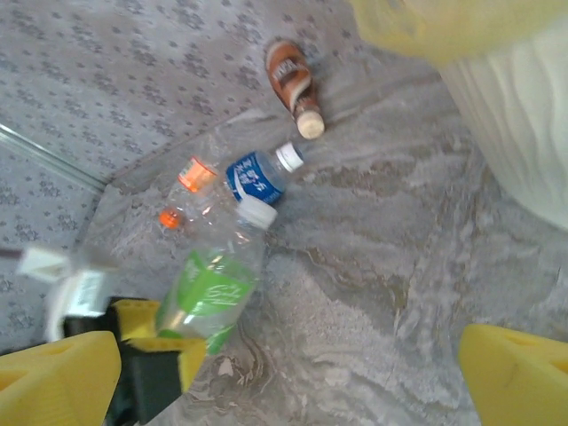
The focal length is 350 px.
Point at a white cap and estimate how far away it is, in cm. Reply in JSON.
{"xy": [253, 210], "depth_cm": 29.6}
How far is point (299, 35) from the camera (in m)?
0.503
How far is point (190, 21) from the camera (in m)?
0.502
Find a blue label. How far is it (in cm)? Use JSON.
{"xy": [245, 177], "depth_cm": 40.4}
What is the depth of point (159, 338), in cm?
27.2
